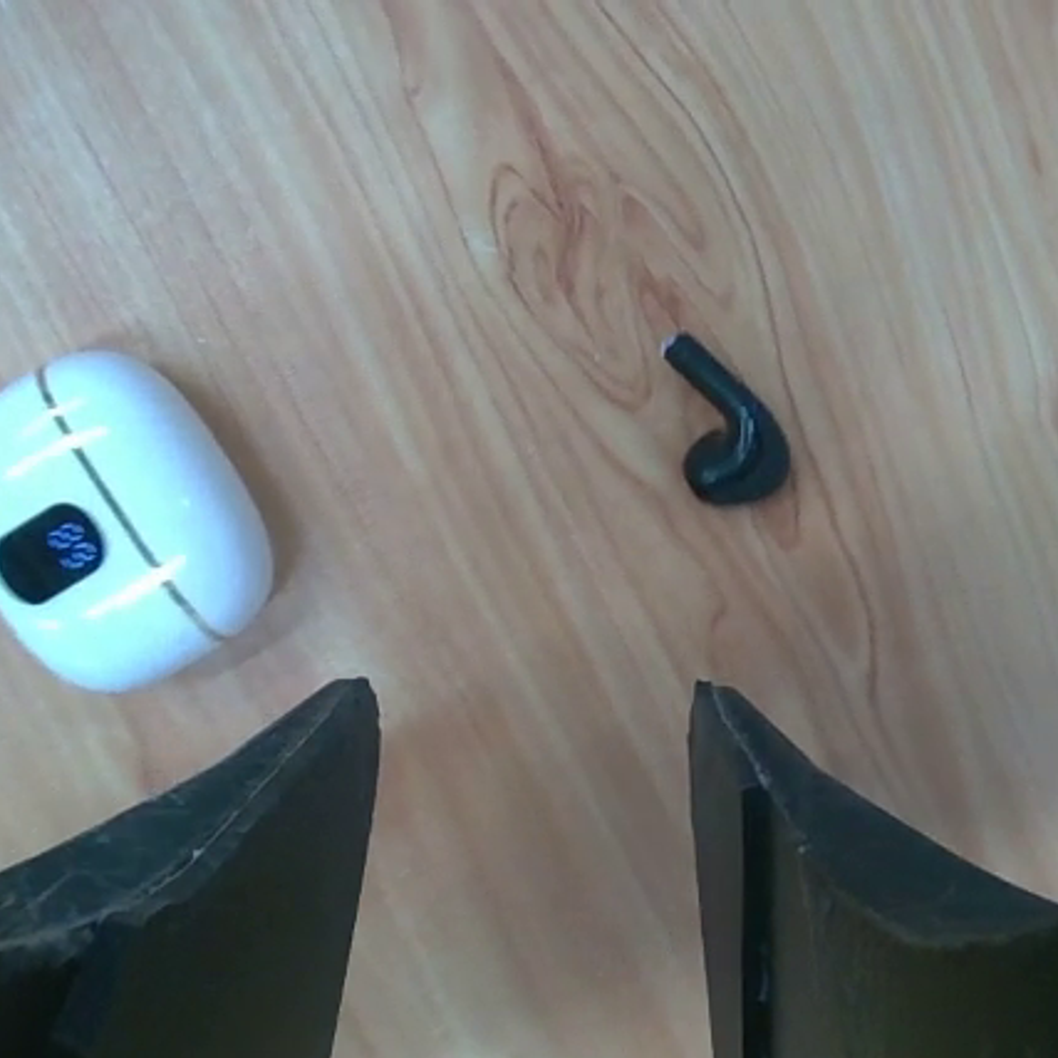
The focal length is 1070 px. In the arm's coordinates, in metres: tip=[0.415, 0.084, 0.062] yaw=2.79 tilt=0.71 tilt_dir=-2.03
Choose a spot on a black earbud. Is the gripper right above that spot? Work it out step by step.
Black earbud: pixel (737, 464)
Spot straight below the gripper: (510, 641)
Offset right in the image ≈ 0.039 m
Offset up in the image ≈ 0.032 m
Image right, in the arm's axes = (cos(yaw), sin(yaw)) = (cos(2.79), sin(2.79)) = (-0.939, 0.344)
Image up, in the arm's axes = (-sin(yaw), cos(yaw)) = (-0.344, -0.939)
Move = offset right * image right + offset up * image up = 0.039 * (-0.939, 0.344) + 0.032 * (-0.344, -0.939) = (-0.048, -0.017) m
Goal = tip + move = (0.415, 0.084) + (-0.048, -0.017) = (0.367, 0.067) m
Length of the move = sqrt((-0.048)^2 + (-0.017)^2) = 0.051 m
Lined up (within 0.02 m)? 0.051 >= 0.02, so no
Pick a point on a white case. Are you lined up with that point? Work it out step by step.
White case: pixel (87, 439)
Spot straight below the gripper: (510, 641)
Offset right in the image ≈ -0.065 m
Offset up in the image ≈ 0.039 m
Image right, in the arm's axes = (cos(yaw), sin(yaw)) = (cos(2.79), sin(2.79)) = (-0.939, 0.344)
Image up, in the arm's axes = (-sin(yaw), cos(yaw)) = (-0.344, -0.939)
Move = offset right * image right + offset up * image up = -0.065 * (-0.939, 0.344) + 0.039 * (-0.344, -0.939) = (0.048, -0.059) m
Goal = tip + move = (0.415, 0.084) + (0.048, -0.059) = (0.463, 0.025) m
Length of the move = sqrt(0.048^2 + (-0.059)^2) = 0.076 m
Lined up (within 0.02 m)? 0.076 >= 0.02, so no
